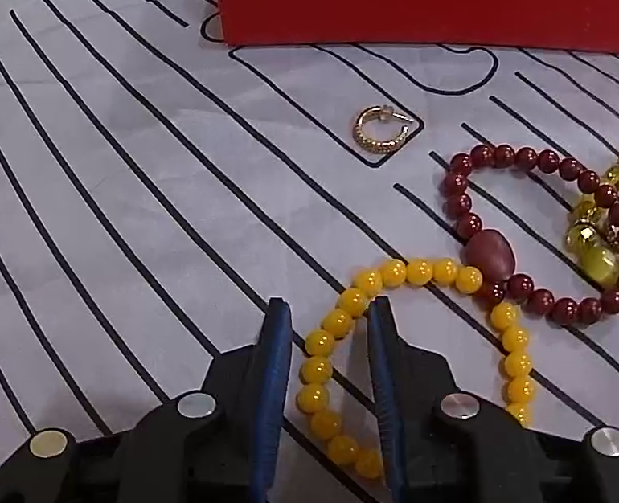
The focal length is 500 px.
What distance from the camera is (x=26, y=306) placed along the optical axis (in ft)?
0.428

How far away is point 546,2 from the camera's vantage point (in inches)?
6.07

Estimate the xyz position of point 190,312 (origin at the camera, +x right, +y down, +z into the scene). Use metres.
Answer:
(-0.032, 0.017, 0.132)

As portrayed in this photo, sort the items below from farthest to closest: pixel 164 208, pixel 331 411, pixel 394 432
1. pixel 164 208
2. pixel 331 411
3. pixel 394 432

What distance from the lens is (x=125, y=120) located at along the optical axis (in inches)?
6.38

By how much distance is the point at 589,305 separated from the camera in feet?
0.405

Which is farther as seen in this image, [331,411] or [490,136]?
[490,136]

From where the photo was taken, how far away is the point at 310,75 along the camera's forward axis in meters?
0.169

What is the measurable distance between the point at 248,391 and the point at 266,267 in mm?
54

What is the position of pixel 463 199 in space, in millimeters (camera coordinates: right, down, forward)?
(45, -15, 140)

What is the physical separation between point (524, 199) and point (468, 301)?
0.041 meters

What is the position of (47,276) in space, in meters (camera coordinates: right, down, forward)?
(-0.079, 0.010, 0.135)

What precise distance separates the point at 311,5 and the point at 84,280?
0.390ft

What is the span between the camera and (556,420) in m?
0.116

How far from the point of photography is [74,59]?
178 mm

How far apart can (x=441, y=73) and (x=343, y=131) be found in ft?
0.155

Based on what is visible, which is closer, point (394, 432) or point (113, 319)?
point (394, 432)

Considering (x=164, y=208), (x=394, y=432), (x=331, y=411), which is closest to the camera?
(x=394, y=432)

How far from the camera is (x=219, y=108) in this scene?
0.163m

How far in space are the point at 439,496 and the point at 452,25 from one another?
0.530 ft

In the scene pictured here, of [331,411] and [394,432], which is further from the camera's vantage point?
[331,411]

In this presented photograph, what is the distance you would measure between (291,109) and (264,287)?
64 mm

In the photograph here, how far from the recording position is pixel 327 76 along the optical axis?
16.9cm
